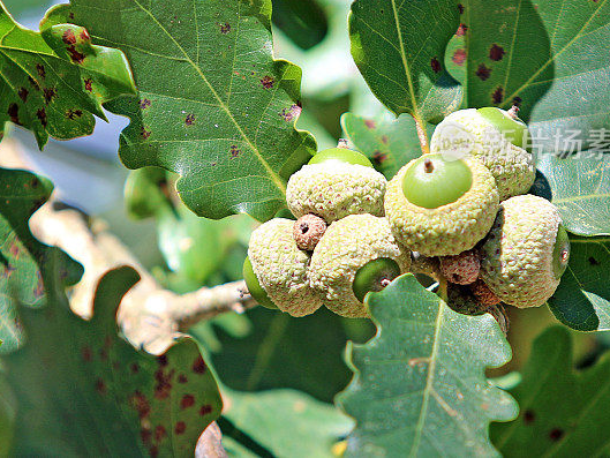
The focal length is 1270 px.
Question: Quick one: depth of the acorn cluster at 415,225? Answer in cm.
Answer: The depth is 18 centimetres.

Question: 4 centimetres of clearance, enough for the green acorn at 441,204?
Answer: yes

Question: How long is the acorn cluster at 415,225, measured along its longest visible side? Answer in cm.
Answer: 4 centimetres, roughly.

